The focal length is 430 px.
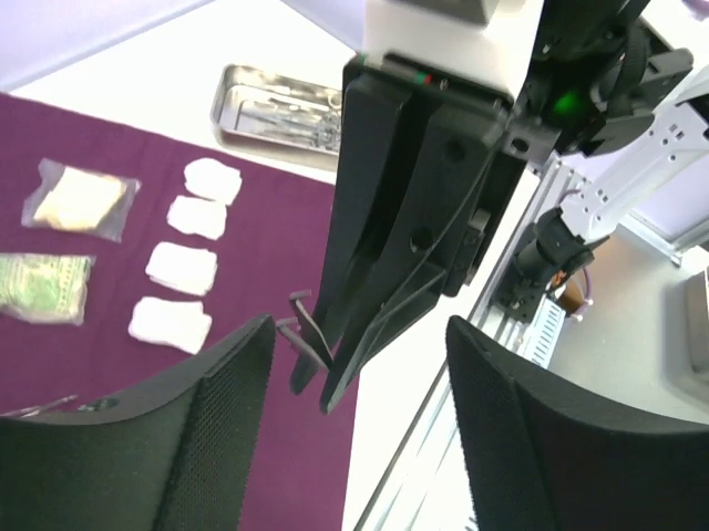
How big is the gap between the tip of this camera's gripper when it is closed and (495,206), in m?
0.081

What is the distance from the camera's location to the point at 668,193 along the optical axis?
0.799 meters

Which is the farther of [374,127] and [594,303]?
[594,303]

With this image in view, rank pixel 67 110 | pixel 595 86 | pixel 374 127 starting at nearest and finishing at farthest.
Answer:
1. pixel 374 127
2. pixel 595 86
3. pixel 67 110

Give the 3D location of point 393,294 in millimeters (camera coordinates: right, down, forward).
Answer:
(12, 10, 162)

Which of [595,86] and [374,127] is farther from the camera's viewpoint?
[595,86]

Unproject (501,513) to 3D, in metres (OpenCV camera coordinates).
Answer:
(0.032, 0.056, 0.097)

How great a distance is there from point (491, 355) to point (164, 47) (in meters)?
0.811

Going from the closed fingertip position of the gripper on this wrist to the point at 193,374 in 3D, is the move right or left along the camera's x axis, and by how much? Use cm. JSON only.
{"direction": "left", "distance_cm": 3.6}

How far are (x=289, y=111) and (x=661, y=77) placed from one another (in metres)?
0.591

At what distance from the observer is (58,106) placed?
0.595 metres

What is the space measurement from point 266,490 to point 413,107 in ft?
1.417

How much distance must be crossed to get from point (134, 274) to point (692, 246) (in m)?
0.973

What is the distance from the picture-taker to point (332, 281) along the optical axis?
16.8cm

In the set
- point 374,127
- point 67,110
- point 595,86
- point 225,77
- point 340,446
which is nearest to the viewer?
point 374,127

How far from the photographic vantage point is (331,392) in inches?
6.75

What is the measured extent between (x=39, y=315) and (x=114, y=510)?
496mm

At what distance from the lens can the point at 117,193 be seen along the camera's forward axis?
549 millimetres

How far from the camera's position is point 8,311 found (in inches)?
17.70

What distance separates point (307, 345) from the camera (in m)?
0.168

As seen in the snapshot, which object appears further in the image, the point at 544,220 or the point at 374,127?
the point at 544,220

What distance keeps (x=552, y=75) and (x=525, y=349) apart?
49.0 cm

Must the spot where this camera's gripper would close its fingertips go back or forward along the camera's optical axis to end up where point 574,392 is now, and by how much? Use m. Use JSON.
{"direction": "back", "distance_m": 0.064}

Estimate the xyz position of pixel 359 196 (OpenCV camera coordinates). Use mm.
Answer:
(-1, -26, 158)

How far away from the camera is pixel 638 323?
28.46 inches

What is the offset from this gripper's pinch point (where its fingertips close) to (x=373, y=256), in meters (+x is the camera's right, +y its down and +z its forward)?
(0.006, -0.025, 0.021)

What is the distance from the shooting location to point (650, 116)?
23.6 cm
